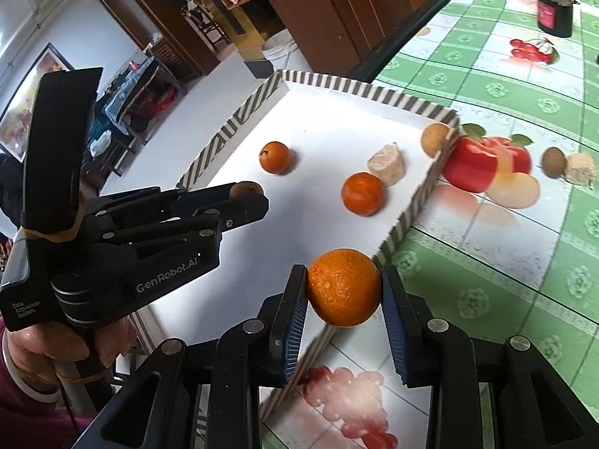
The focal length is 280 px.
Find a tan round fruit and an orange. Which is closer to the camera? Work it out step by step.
Tan round fruit: pixel (435, 133), depth ≈ 20.6 cm
Orange: pixel (342, 278), depth ≈ 10.6 cm
Depths: 10.6 < 20.6
Closer: orange
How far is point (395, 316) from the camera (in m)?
0.087
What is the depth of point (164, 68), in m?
2.643
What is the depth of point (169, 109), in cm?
298.1
